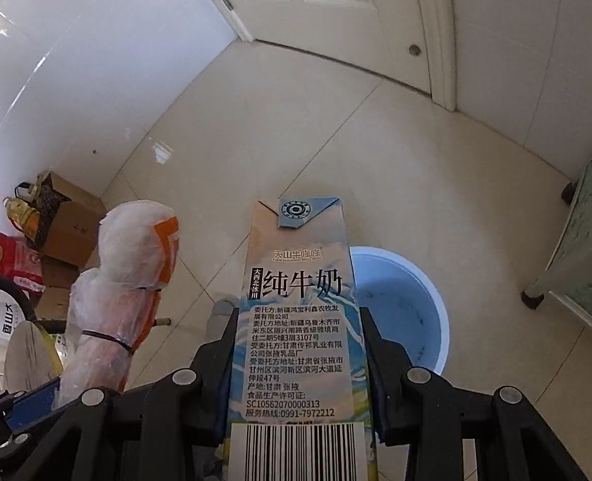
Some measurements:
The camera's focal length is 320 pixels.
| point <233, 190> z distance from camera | 37.0 inches |
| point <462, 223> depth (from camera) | 26.1 inches |
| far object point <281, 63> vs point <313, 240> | point <281, 63> |
